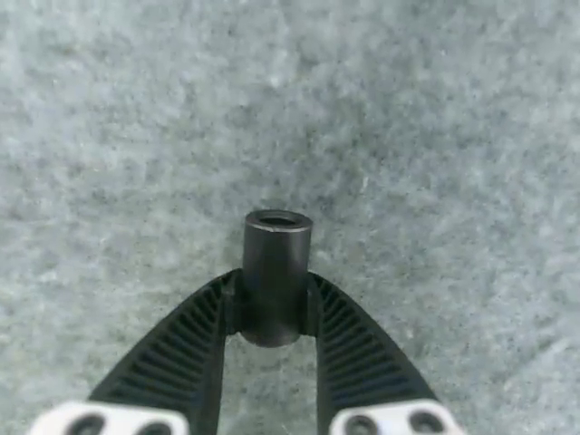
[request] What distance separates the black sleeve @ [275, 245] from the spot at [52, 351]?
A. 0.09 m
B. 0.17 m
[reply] A
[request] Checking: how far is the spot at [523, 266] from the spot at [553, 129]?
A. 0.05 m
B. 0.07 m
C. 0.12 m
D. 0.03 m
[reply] A
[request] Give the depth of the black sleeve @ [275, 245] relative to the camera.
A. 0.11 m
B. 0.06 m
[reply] A
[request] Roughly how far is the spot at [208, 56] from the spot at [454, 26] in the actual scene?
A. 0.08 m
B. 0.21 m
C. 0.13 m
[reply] A
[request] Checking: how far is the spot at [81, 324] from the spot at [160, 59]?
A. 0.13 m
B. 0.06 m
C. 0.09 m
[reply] C
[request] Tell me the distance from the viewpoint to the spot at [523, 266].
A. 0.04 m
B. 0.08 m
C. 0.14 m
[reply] C
